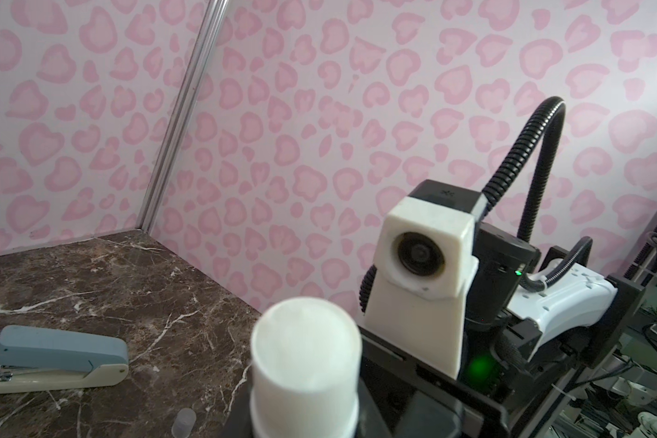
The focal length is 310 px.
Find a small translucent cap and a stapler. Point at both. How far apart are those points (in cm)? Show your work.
Small translucent cap: pixel (183, 422), depth ≈ 40.9 cm
Stapler: pixel (56, 362), depth ≈ 38.3 cm
Gap across the image ≈ 17.0 cm
Depth gap = 40.9 - 38.3 = 2.6 cm
Distance = sqrt(gap across the image^2 + depth gap^2) = sqrt(17.0^2 + 2.6^2) = 17.2 cm
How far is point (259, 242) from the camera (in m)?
0.813
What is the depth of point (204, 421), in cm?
45.0
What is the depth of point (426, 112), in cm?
67.8
